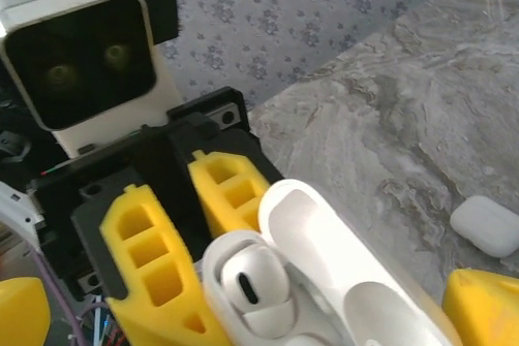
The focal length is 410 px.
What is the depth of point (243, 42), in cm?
72.7
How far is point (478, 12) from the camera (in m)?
0.60
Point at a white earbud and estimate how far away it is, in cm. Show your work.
Position in the image: (254, 278)
Edge pixels: (239, 252), (283, 335)
Apparent size = sqrt((283 - 239)^2 + (335 - 252)^2) = 94 px
Real size: about 2.1 cm
Distance = focal length * real size / apparent size = 410 * 2.1 / 94 = 9.2 cm
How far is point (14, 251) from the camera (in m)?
0.76
